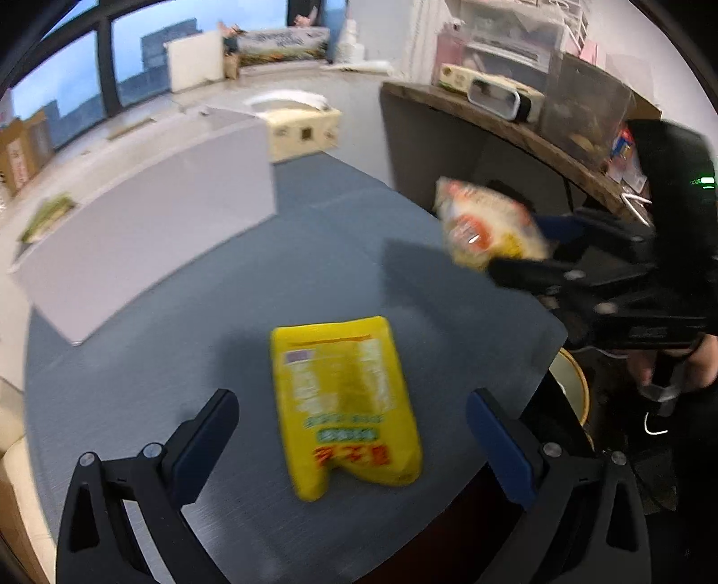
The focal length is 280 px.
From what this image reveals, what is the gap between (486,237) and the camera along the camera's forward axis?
0.132m

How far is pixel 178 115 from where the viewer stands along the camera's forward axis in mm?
308

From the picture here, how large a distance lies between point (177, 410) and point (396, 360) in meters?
0.166

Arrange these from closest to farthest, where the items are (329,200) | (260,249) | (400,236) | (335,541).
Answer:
1. (335,541)
2. (260,249)
3. (400,236)
4. (329,200)

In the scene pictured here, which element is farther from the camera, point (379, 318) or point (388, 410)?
point (379, 318)

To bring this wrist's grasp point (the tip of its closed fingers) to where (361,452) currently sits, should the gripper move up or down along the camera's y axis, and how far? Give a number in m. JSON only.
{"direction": "down", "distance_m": 0.045}

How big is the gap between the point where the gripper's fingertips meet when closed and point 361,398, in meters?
0.045

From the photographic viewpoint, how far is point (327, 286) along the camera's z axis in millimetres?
239

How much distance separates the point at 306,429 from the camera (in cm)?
14.6

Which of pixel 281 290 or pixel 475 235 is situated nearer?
pixel 475 235

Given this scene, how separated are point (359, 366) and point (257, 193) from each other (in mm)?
205

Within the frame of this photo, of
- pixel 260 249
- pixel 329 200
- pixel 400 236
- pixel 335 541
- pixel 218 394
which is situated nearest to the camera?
pixel 218 394

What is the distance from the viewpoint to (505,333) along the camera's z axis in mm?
223

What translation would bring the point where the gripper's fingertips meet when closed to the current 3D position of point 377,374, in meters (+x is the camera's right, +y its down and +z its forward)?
(0.016, 0.008, 0.054)

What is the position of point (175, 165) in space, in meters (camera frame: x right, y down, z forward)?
(-0.148, -0.121, 0.170)

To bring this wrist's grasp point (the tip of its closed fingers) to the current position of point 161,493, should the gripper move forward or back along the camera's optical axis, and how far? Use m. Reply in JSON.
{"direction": "back", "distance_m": 0.085}

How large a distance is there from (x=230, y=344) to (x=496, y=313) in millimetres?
234

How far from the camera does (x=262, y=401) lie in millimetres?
175

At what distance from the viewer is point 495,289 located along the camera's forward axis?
0.834 ft

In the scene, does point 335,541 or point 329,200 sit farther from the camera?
point 329,200

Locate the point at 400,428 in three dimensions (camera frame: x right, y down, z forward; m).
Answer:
(0.029, 0.073, 0.160)

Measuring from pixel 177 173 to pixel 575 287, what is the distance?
11.15 inches

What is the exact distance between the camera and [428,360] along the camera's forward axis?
8.01 inches

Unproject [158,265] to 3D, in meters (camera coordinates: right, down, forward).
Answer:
(-0.191, -0.045, 0.218)

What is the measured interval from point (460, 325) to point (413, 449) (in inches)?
4.58

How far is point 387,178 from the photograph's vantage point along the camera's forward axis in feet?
2.542

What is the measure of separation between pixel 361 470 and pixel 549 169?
122.9cm
